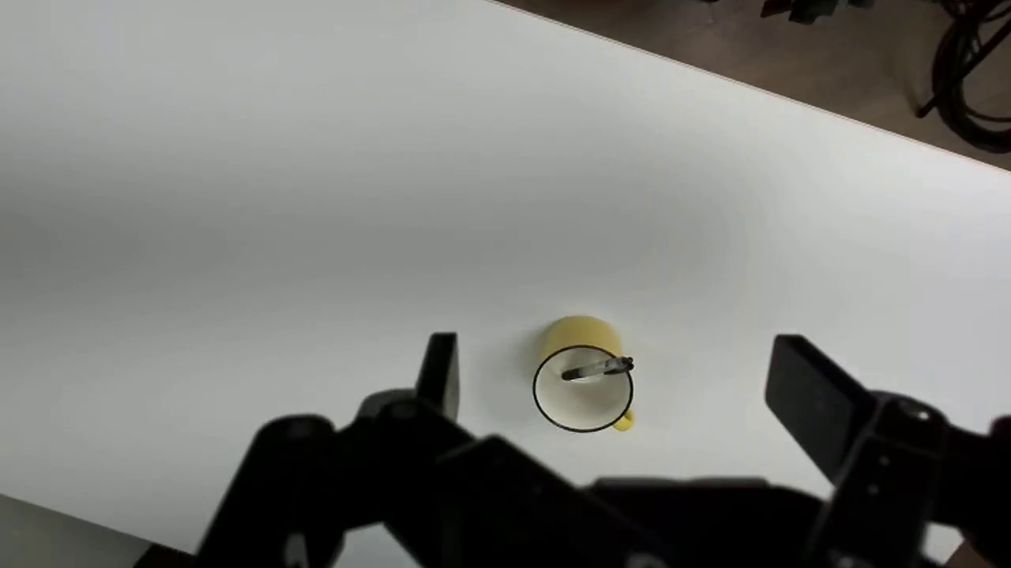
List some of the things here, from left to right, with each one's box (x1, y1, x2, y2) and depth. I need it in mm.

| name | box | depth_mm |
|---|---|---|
| yellow enamel mug | [532, 316, 634, 432] | 594 |
| black cable | [931, 0, 1011, 153] | 1168 |

